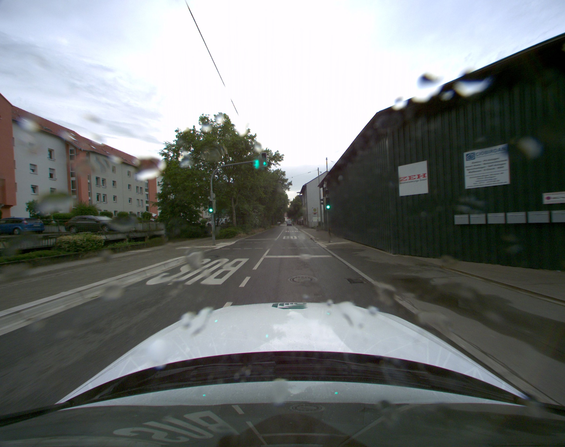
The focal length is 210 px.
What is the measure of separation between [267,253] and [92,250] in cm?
1044

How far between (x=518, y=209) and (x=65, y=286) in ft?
40.7

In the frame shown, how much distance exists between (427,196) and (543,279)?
3764 millimetres

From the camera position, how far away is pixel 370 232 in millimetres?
11246

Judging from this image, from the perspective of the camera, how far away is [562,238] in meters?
5.73

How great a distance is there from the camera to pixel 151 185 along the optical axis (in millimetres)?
47873

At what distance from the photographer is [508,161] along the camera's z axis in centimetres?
639

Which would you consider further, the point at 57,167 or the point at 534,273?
the point at 57,167

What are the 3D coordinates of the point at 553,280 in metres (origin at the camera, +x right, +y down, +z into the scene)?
(6.39, 1.38, 5.05)

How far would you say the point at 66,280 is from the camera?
594 cm

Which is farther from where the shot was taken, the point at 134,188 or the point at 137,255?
the point at 134,188

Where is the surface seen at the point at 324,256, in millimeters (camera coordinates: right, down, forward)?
(1714, 1532, 9675)

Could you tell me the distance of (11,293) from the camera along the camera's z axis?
481 centimetres

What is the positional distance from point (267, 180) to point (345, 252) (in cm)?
3147

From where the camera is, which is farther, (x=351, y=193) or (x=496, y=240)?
(x=351, y=193)

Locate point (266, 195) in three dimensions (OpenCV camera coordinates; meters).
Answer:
(-3.75, -4.84, 39.40)

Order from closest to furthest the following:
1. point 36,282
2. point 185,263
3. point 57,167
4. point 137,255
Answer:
point 36,282 → point 185,263 → point 137,255 → point 57,167

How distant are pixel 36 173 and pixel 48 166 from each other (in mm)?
1826

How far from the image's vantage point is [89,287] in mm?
4746

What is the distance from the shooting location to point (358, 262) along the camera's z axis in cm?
791

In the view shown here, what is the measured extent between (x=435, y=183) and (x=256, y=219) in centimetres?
2757

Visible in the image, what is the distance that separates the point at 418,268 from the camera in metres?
6.39

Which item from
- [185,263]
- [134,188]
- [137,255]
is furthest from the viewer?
[134,188]
